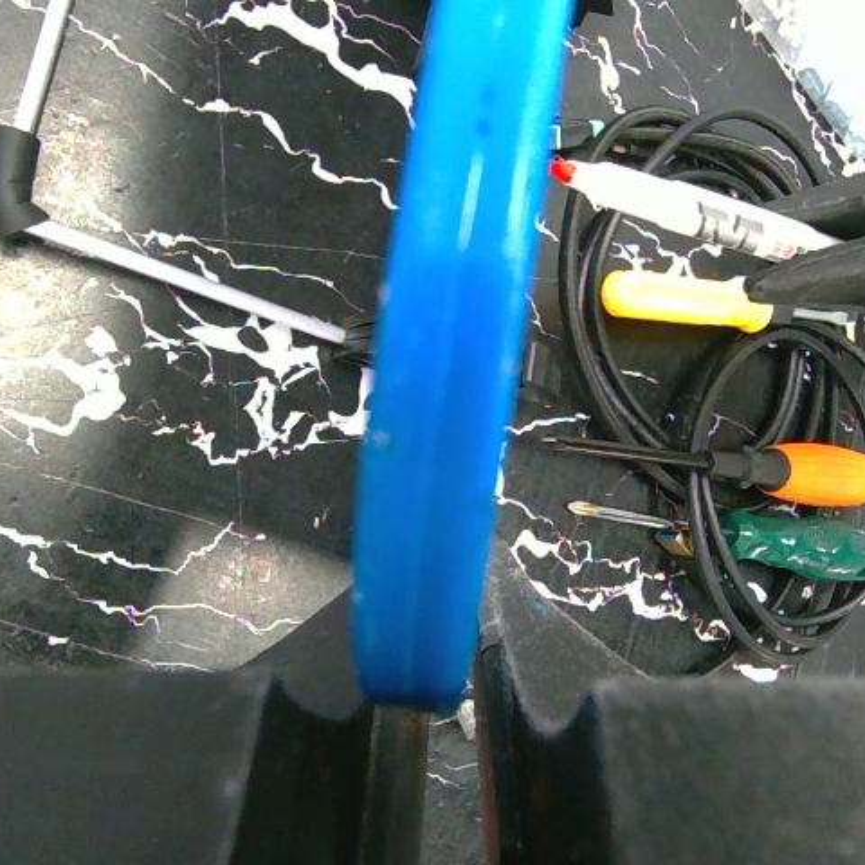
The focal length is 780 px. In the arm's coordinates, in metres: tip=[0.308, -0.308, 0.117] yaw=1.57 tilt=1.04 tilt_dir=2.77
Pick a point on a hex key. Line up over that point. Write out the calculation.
Hex key: at (11, 182)
Where the gripper would land: (278, 514)
Gap right in the picture ≈ -0.073 m
Gap up in the picture ≈ 0.085 m
Picture right, in the arm's axes = (cos(yaw), sin(yaw)) = (cos(1.57), sin(1.57)) = (0.001, 1.000)
Picture up, in the arm's axes = (-sin(yaw), cos(yaw)) = (-1.000, 0.001)
Move = gap right × picture right + gap up × picture up = -0.073 × (0.001, 1.000) + 0.085 × (-1.000, 0.001) = (-0.085, -0.073) m
New position = tip + move = (0.308, -0.308) + (-0.085, -0.073) = (0.223, -0.381) m
Length of the move = √((-0.085)² + (-0.073)²) = 0.112 m
Lined up before the move (within 0.02 m)? 0.112 ≥ 0.02, so no
